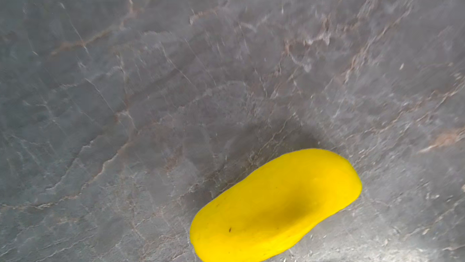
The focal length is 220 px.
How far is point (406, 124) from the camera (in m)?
0.181
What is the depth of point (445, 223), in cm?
18.5
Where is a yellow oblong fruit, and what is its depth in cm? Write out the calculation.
Pixel: (259, 218)
Edge pixels: (200, 258), (344, 159)
Span in pixels = sqrt((344 - 200)**2 + (258 - 159)**2) = 175 px
Actual span ~ 11.6 cm
Distance = focal length * actual span / span in pixels = 220 * 11.6 / 175 = 14.6 cm
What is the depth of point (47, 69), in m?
0.189
